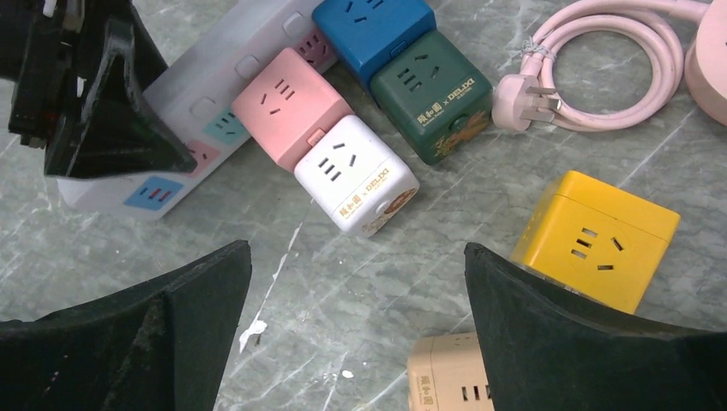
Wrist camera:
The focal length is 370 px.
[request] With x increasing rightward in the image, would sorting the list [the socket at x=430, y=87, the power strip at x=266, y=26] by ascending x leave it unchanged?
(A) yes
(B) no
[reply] B
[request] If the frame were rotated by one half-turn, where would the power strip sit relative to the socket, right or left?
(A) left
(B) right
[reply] B
